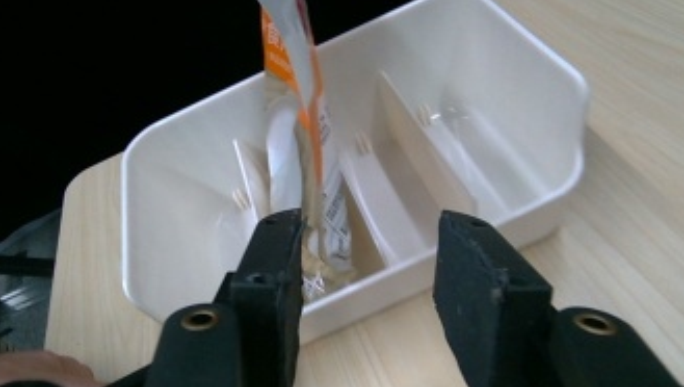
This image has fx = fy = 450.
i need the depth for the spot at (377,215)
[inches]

about 12.0 inches

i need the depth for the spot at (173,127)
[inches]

about 11.2 inches

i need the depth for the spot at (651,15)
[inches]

about 13.9 inches

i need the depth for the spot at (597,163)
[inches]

about 11.3 inches

